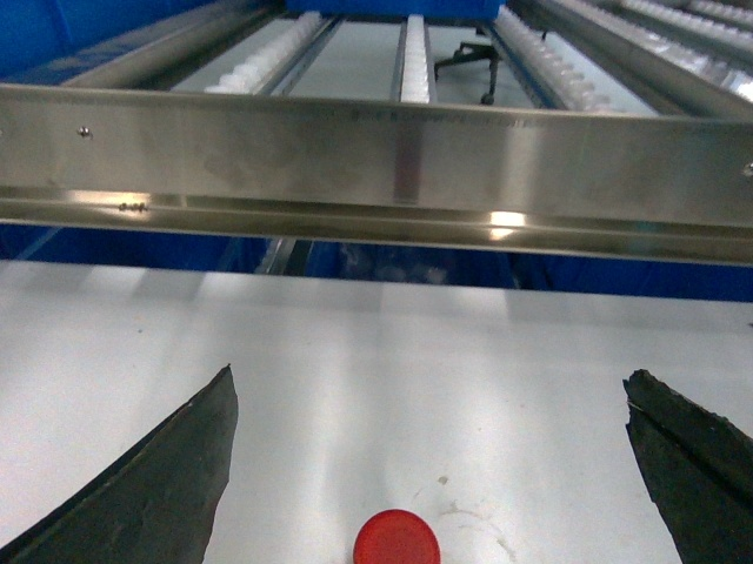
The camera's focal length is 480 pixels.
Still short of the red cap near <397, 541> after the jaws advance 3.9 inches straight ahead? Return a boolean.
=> False
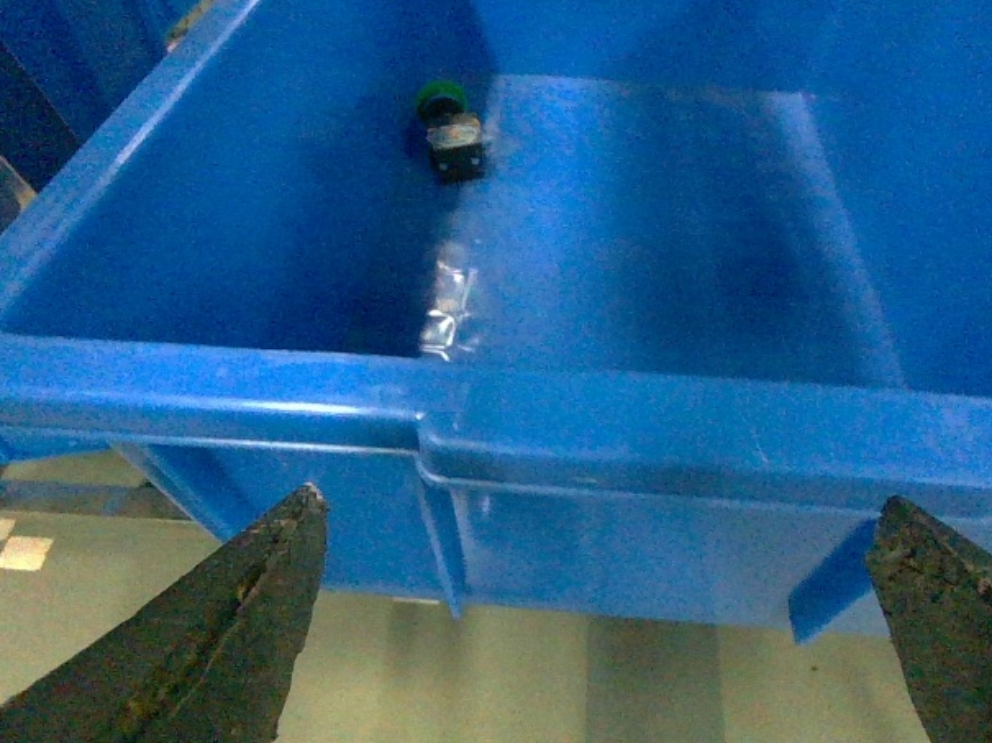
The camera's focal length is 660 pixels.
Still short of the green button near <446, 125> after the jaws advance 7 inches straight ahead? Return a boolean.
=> True
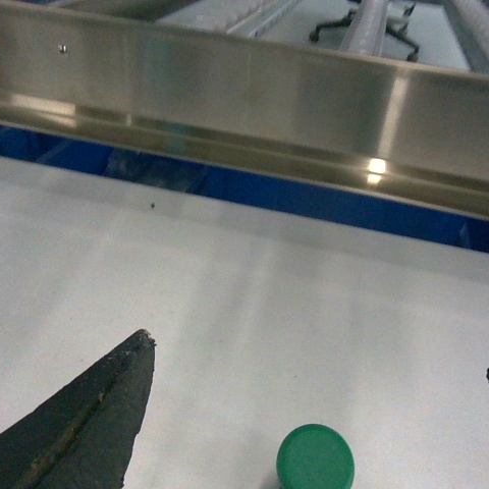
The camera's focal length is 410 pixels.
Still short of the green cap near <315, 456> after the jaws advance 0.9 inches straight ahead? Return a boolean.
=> True
